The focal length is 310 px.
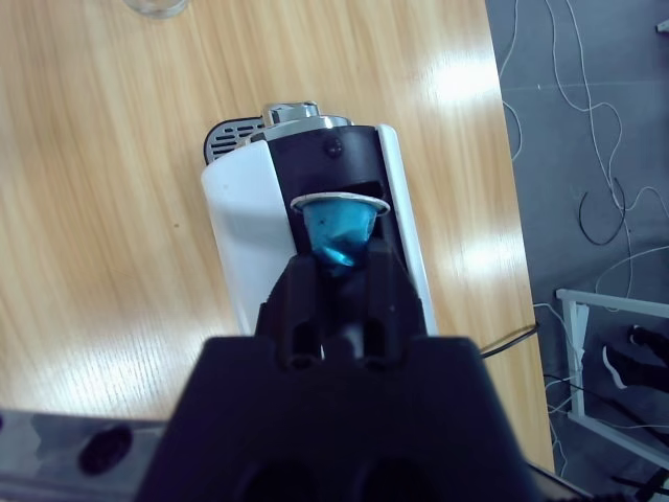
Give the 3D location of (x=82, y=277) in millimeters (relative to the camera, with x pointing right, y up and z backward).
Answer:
(-232, -11, -274)

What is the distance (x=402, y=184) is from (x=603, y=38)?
2.389 metres

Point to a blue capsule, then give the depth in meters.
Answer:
[337,228], 0.111 meters

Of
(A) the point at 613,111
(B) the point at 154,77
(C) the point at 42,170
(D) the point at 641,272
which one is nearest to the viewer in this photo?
(C) the point at 42,170

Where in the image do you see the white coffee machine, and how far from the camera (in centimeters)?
[240, 224], 13.0 centimeters

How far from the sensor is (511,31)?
1.403 metres

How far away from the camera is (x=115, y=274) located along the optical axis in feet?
0.932

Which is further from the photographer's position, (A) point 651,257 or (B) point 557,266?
(A) point 651,257

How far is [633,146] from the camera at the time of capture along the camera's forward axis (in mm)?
1782

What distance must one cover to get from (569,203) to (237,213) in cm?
193.3

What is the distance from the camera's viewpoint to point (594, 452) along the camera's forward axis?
5.968ft

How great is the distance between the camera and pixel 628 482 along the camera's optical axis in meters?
2.001

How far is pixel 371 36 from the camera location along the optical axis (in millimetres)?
361

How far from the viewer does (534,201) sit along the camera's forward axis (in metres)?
1.511

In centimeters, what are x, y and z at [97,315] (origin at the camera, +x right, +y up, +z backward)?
(-22.3, -4.6, -28.0)

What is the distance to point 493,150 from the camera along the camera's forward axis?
1.433ft

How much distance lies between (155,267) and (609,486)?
288.8 centimetres

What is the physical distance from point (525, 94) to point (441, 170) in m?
1.444

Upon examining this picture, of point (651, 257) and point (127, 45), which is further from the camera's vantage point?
point (651, 257)
